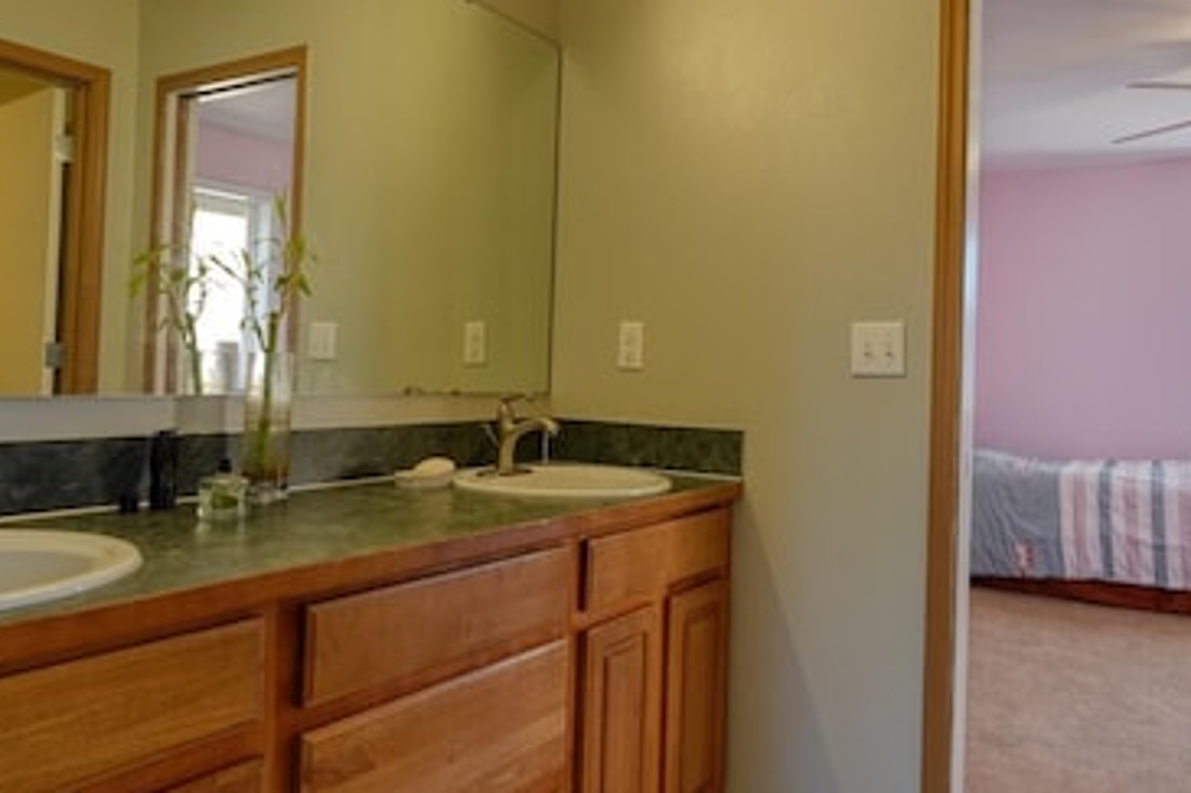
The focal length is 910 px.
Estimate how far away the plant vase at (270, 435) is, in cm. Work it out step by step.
Edge pixels: (272, 353), (264, 500)
Real size ≈ 25.6 cm
Size in pixels = √((272 - 264)² + (500 - 353)²) = 147 px
Depth = focal length · real size / size in pixels = 910 · 25.6 / 147 = 158.5 cm
